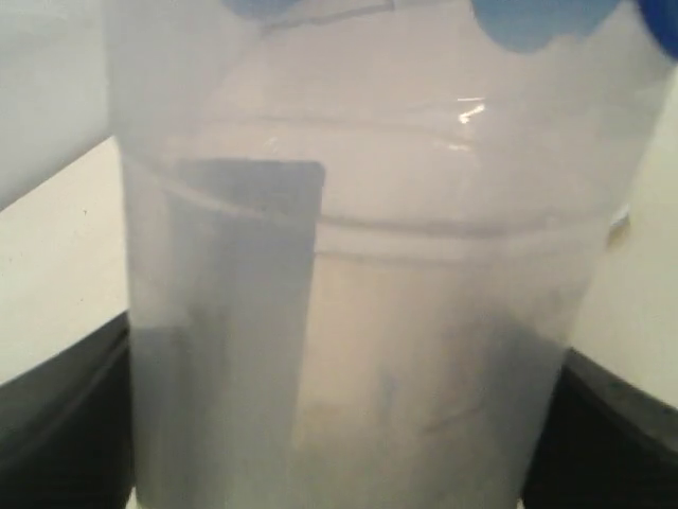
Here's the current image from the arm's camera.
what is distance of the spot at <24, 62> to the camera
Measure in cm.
48.5 centimeters
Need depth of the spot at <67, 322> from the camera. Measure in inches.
11.1 inches
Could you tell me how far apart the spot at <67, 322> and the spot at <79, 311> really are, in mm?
9 millimeters
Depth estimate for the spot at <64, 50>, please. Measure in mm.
530 millimeters
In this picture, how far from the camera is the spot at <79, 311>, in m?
0.288 meters
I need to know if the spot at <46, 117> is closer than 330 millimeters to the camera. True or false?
False
